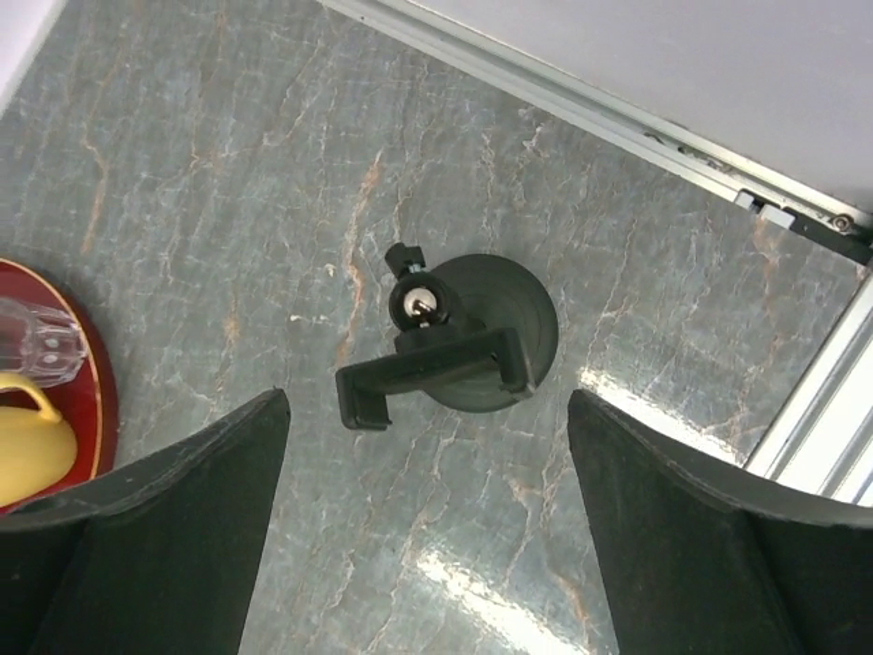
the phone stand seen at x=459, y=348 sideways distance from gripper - 1 centimeter right
